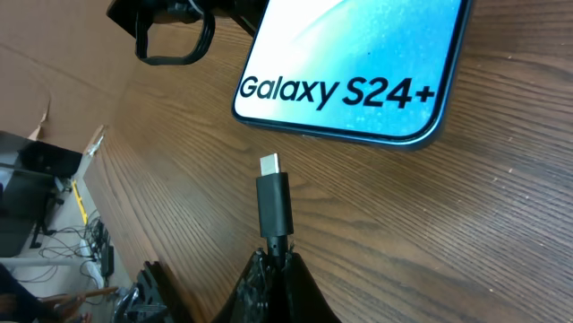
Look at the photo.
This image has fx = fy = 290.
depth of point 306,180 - 295 mm
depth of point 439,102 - 70 mm
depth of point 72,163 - 3356 mm
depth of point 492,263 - 188 mm
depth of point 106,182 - 582 mm
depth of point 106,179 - 588 mm
